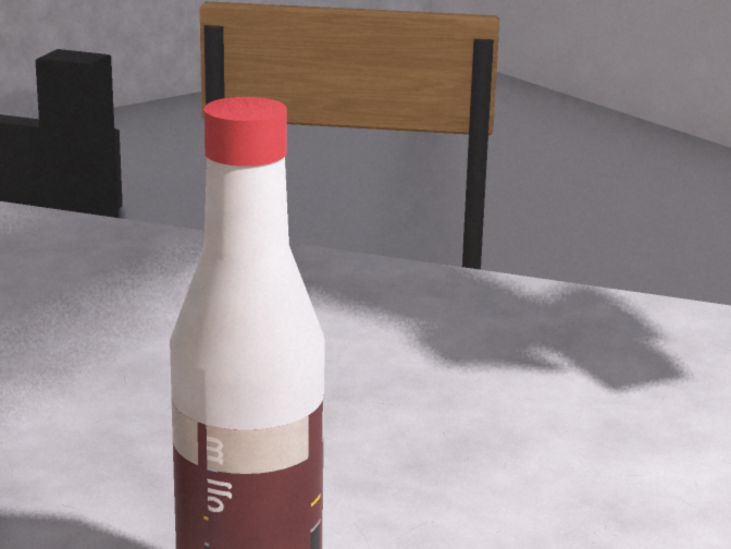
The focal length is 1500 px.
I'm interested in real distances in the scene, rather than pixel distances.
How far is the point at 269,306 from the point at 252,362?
0.84 inches

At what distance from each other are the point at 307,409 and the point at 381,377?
290mm

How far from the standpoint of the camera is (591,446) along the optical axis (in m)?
0.80

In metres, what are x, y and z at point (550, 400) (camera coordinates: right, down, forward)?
(0.104, 0.070, 0.841)

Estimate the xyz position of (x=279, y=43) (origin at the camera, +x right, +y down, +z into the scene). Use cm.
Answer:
(-12.2, -32.6, 211.7)

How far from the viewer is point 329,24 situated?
2.10 meters

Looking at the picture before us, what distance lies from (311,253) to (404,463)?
28.9cm

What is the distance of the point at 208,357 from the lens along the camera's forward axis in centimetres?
55.8

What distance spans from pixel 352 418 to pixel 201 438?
0.25 m

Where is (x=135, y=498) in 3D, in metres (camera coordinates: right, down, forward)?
(-0.113, 0.110, 0.736)

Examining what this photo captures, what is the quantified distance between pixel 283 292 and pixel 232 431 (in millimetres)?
56

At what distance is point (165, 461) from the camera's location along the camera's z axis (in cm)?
77.0

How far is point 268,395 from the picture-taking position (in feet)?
1.84

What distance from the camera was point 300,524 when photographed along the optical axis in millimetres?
591

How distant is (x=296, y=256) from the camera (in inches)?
40.48

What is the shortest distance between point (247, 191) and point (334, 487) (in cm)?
24.9

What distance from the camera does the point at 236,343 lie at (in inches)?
21.84

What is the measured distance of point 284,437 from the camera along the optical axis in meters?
0.57
